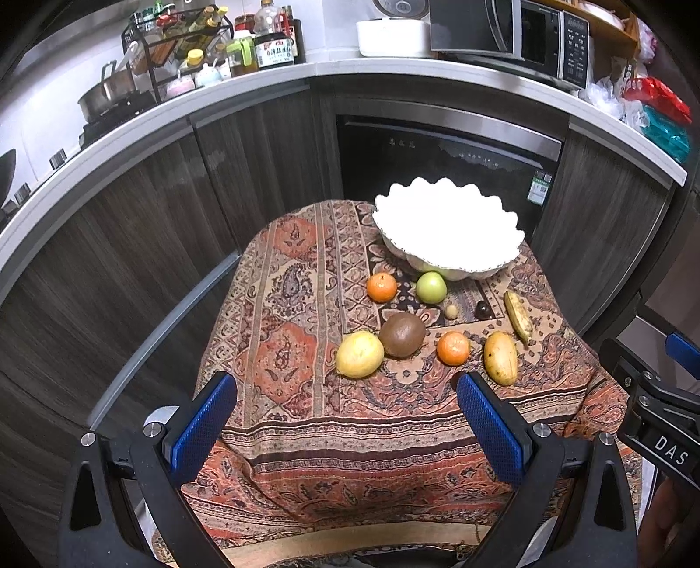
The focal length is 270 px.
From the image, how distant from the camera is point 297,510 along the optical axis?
0.773 feet

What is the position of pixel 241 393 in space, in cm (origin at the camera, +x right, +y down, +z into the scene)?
(-14.3, 13.2, 33.2)

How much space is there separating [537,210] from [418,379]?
531mm

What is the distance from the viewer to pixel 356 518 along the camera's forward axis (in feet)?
0.766

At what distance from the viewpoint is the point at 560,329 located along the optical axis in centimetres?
34.2

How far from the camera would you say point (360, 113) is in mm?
595

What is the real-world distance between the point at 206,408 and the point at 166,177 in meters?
0.484

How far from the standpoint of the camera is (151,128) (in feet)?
0.952

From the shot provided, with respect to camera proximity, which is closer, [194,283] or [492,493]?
[492,493]

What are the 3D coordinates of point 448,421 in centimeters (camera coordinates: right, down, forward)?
(12.4, 15.2, 28.5)

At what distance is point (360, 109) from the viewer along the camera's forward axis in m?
0.586

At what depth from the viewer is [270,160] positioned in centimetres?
58.3

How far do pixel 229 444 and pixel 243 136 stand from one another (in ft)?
1.906

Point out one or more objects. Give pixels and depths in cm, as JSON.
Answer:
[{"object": "patterned cloth", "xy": [306, 306], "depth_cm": 42.6}, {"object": "white scalloped bowl", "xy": [446, 231], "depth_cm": 51.1}]

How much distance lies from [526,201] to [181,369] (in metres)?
0.956

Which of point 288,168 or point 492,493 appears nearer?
point 492,493

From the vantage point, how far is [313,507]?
23.6 centimetres

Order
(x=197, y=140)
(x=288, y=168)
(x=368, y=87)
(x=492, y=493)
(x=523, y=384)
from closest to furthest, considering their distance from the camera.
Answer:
(x=492, y=493), (x=523, y=384), (x=197, y=140), (x=368, y=87), (x=288, y=168)
